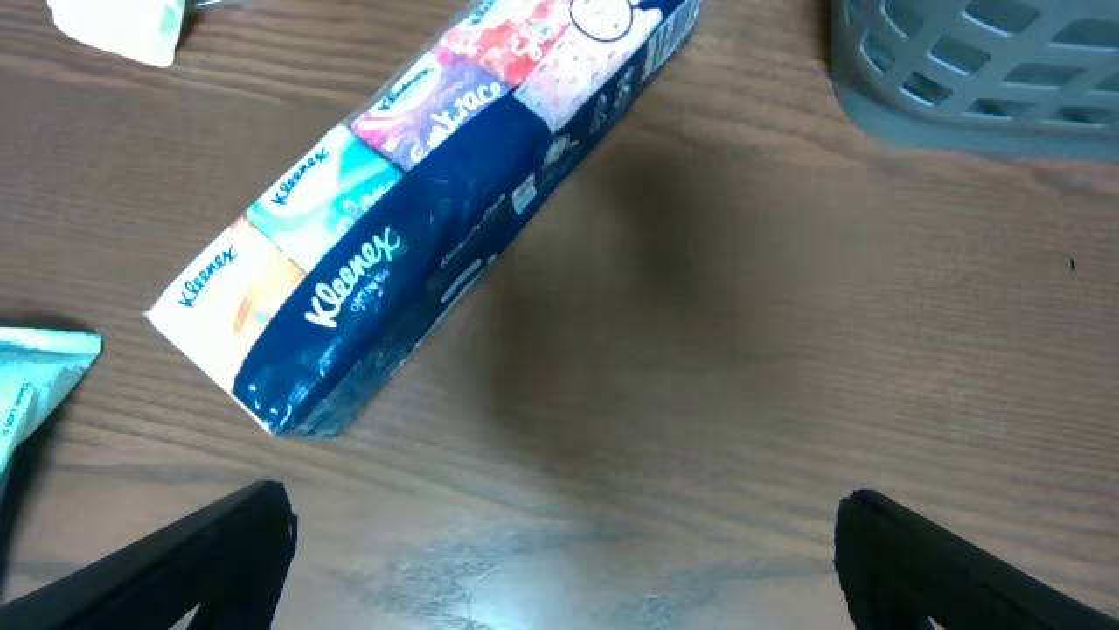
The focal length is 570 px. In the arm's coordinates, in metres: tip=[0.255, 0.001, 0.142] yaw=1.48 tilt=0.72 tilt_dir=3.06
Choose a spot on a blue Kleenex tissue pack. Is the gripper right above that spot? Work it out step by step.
Blue Kleenex tissue pack: at (308, 300)
Where the gripper would land: (562, 489)
Offset right in the image ≈ -0.096 m
Offset up in the image ≈ 0.069 m
Image right, in the arm's axes = (cos(yaw), sin(yaw)) = (cos(1.48), sin(1.48)) = (0.091, 0.996)
Image up, in the arm's axes = (-sin(yaw), cos(yaw)) = (-0.996, 0.091)
Move = offset right × image right + offset up × image up = -0.096 × (0.091, 0.996) + 0.069 × (-0.996, 0.091) = (-0.077, -0.089) m
Target = tip + move = (0.255, 0.001) + (-0.077, -0.089) = (0.178, -0.088) m
Distance to move = √((-0.077)² + (-0.089)²) = 0.118 m
Lined up (within 0.02 m)? 0.118 ≥ 0.02, so no
